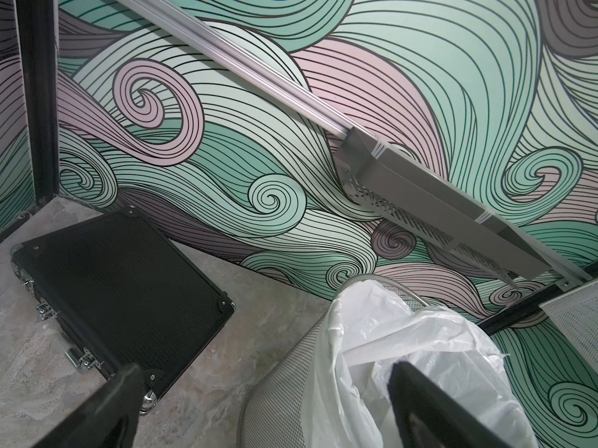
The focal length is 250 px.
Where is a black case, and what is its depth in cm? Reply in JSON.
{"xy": [122, 286], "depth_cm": 40.4}
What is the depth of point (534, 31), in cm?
36.8
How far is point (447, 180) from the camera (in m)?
0.511
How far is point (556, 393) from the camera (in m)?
0.603
